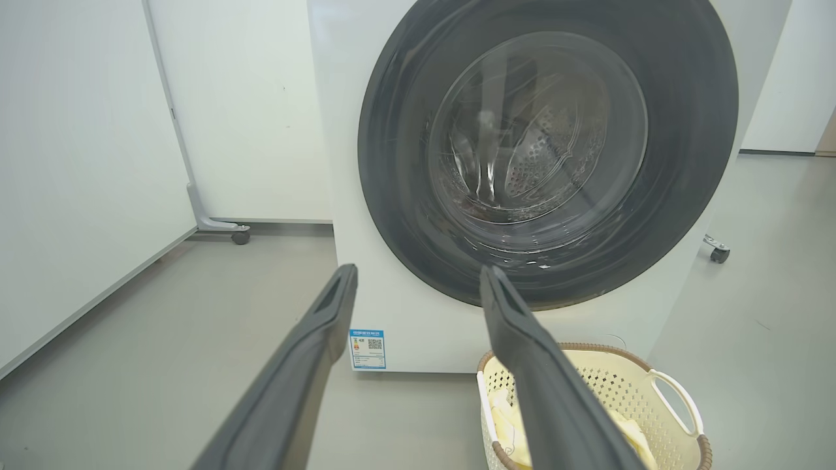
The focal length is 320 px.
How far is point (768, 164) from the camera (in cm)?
238.4
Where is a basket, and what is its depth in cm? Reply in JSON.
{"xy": [619, 377], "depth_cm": 54.4}
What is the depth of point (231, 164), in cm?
113.5
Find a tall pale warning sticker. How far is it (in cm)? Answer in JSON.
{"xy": [367, 346], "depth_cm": 61.0}
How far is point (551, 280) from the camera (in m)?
0.495
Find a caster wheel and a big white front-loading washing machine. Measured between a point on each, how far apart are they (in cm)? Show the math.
Caster wheel: pixel (242, 235), depth ≈ 119.2 cm
Big white front-loading washing machine: pixel (530, 116), depth ≈ 45.4 cm
Gap across the image ≈ 82.7 cm
Depth gap = 119.2 − 45.4 = 73.8 cm
Total distance = √(gap across the image² + depth gap²) = √(82.7² + 73.8²) = 110.8 cm
